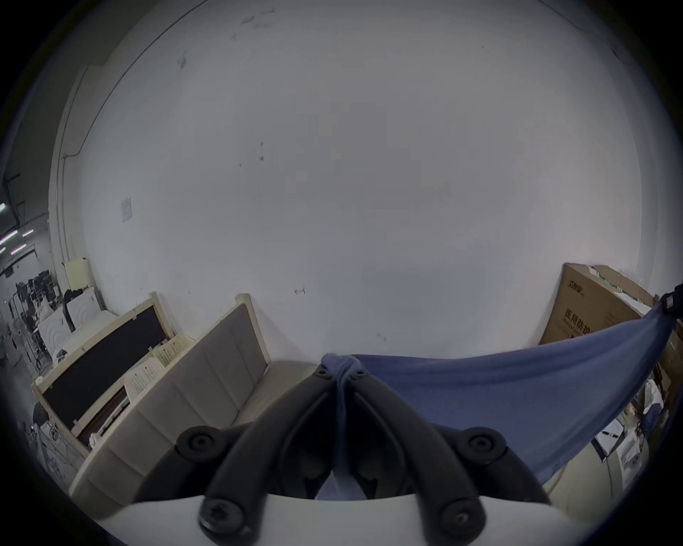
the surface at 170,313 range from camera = 106.4 cm.
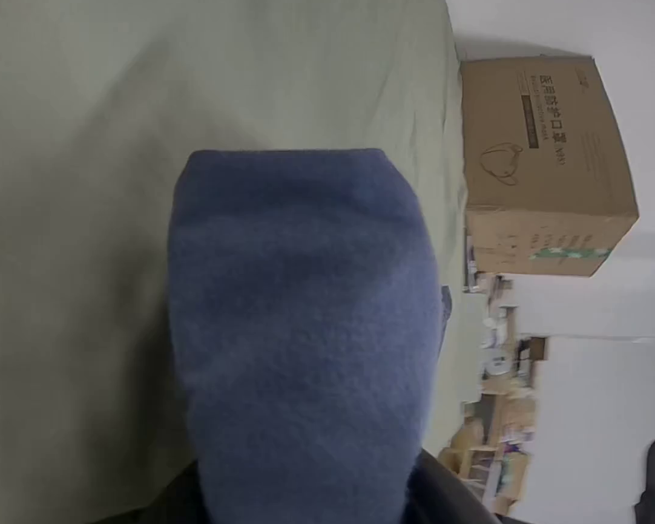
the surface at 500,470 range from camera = 213.3 cm.
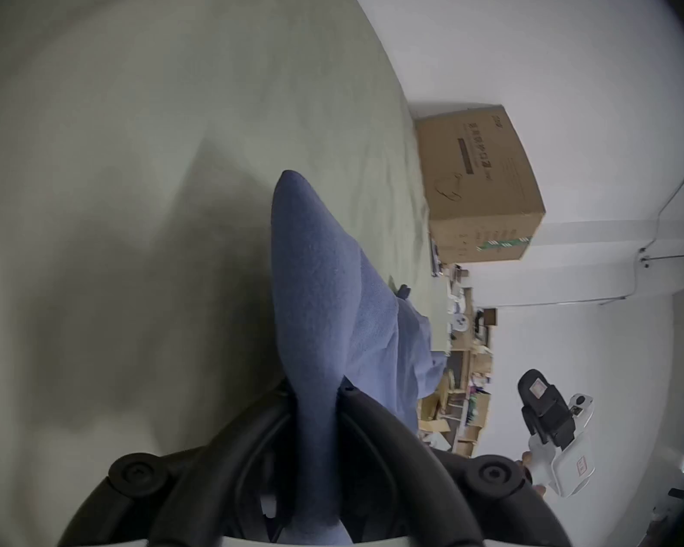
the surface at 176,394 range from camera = 7.6 cm.
